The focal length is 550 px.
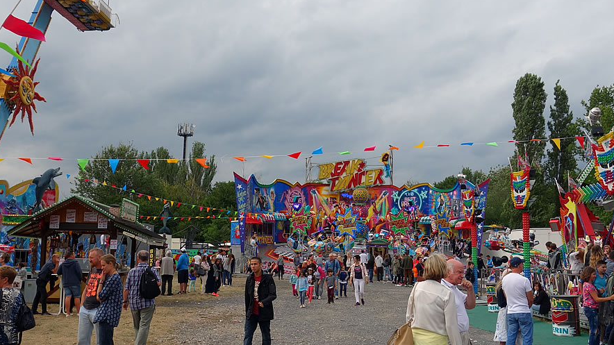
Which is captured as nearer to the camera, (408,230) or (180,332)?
(180,332)

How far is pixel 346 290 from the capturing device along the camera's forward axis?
1982 centimetres

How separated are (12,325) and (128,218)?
14.4m

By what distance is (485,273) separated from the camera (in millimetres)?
24089

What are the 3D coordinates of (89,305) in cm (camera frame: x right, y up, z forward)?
(-263, -161, 668)

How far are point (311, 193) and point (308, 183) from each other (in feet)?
2.39

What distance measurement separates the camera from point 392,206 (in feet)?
123

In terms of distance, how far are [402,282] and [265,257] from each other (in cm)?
1387

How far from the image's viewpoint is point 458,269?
521 centimetres

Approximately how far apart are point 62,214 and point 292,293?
9.00 metres

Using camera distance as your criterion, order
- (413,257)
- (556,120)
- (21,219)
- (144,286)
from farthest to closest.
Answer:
(556,120), (413,257), (21,219), (144,286)

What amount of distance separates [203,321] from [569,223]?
9772 mm

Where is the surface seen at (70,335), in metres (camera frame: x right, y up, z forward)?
(-4.37, -3.02, 10.22)

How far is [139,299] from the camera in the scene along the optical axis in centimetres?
806

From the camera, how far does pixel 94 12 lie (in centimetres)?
2681

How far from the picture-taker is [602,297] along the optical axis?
8.17m

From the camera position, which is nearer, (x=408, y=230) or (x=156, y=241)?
(x=156, y=241)

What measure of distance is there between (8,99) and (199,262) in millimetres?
10518

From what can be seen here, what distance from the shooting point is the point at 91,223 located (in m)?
16.4

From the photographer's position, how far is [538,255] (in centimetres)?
1875

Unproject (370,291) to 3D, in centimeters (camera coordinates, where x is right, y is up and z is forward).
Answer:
(242, -455, 2103)

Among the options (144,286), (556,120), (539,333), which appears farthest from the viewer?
(556,120)
